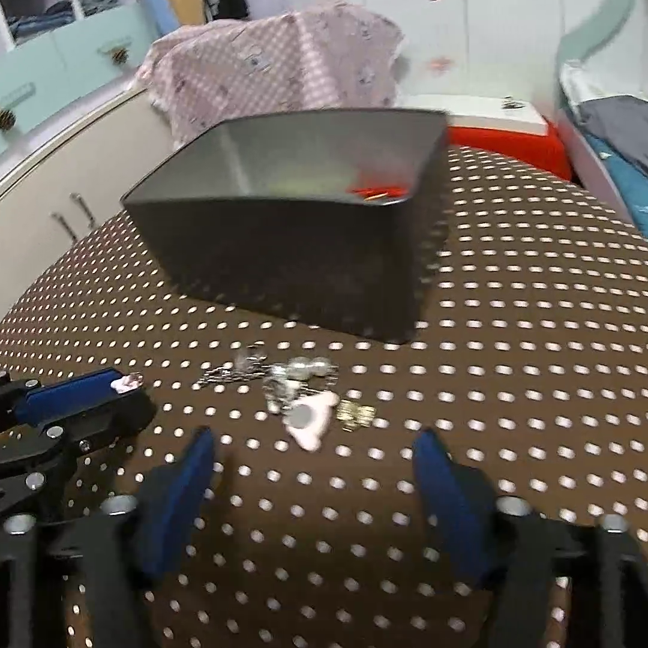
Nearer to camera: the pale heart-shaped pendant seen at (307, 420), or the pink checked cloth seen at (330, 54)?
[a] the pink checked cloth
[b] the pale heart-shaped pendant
[b]
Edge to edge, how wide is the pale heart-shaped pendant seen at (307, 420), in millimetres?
16 millimetres.
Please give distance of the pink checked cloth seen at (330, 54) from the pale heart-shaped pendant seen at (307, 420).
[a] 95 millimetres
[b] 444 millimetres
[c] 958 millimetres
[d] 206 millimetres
[c]
